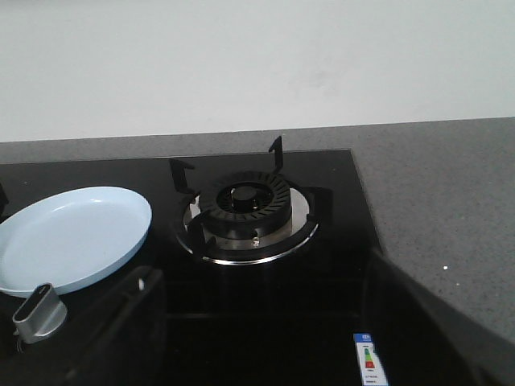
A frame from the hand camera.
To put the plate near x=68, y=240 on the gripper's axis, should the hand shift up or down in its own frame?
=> You'd move down.
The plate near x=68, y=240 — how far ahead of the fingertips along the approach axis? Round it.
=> 31 centimeters ahead.
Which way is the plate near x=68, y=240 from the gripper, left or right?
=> The plate near x=68, y=240? left.
